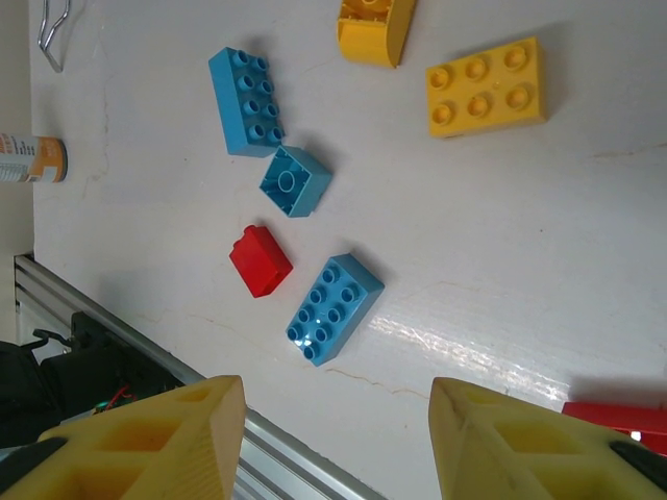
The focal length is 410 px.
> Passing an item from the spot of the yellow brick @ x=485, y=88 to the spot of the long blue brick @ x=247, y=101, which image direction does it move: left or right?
left
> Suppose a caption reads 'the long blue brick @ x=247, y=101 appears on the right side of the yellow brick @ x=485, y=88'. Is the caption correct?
no
